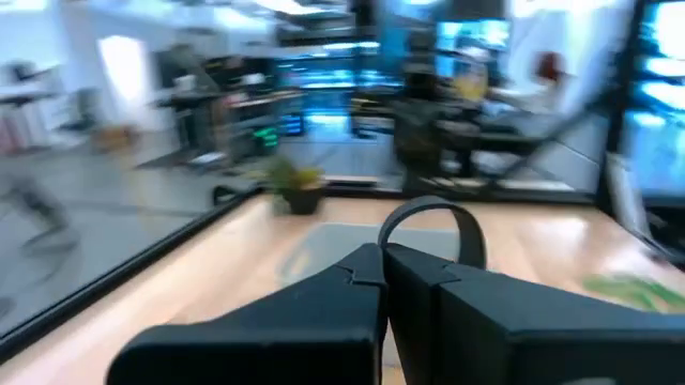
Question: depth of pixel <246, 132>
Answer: 460.5 cm

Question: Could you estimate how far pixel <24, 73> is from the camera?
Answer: 368.4 cm

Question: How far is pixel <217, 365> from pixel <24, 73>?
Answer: 518.3 cm

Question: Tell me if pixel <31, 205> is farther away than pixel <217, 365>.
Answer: yes

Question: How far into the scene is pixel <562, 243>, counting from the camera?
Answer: 53.8 cm

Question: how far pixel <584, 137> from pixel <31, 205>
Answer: 335.9 cm

